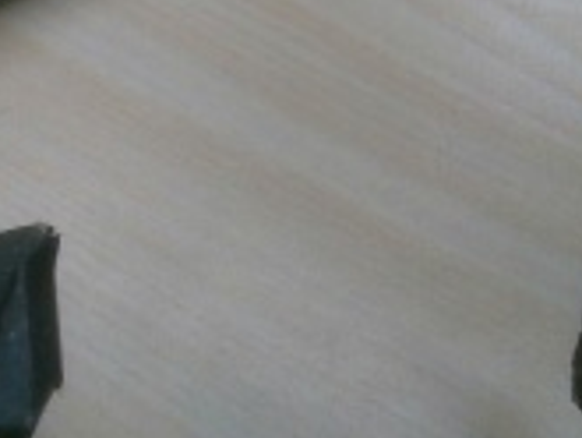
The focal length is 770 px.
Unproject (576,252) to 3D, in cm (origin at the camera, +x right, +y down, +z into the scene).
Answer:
(5.1, 0.6, 13.9)

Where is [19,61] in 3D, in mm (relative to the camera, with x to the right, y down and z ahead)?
(-58, -33, 160)

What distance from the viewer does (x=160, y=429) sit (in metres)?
0.123

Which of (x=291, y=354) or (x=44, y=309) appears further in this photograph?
(x=291, y=354)

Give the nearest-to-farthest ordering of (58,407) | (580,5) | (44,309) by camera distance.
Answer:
(44,309) → (58,407) → (580,5)

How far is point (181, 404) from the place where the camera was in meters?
0.125

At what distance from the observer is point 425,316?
133mm

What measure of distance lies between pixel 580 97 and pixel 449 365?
64mm

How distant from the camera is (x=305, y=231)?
0.462 feet

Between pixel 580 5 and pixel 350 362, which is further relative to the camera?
pixel 580 5

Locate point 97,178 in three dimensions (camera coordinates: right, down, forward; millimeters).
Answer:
(-37, -8, 146)

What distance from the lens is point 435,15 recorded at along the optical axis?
166mm

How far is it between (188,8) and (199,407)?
0.088 metres

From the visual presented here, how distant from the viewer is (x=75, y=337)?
0.130m

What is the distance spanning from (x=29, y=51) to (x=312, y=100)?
0.062 m

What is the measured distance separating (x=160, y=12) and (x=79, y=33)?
0.060 ft

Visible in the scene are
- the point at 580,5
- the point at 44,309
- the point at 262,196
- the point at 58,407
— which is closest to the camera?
the point at 44,309

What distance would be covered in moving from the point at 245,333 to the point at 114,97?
0.191 ft

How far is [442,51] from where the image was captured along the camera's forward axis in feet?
0.530

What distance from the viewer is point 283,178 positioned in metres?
0.146

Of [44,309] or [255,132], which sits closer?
[44,309]

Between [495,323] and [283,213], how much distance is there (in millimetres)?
42

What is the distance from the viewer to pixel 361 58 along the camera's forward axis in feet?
0.527
